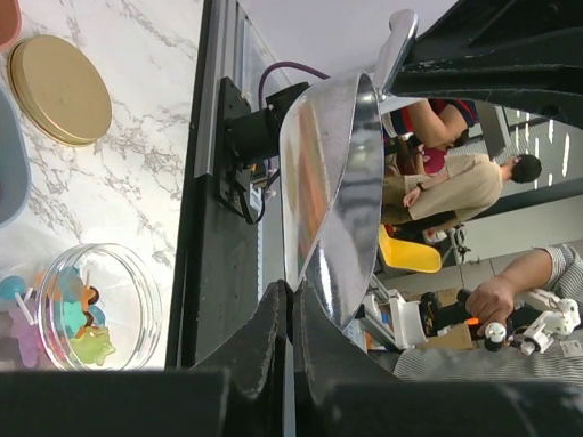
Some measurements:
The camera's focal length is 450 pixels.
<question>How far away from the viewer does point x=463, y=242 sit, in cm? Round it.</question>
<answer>428</answer>
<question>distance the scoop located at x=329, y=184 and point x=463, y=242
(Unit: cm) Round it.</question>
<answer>446</answer>
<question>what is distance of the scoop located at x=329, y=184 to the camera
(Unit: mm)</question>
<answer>141</answer>
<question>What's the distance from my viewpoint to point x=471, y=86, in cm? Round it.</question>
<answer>23</answer>
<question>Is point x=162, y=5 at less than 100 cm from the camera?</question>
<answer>yep</answer>
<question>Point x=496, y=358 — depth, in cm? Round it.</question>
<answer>97</answer>
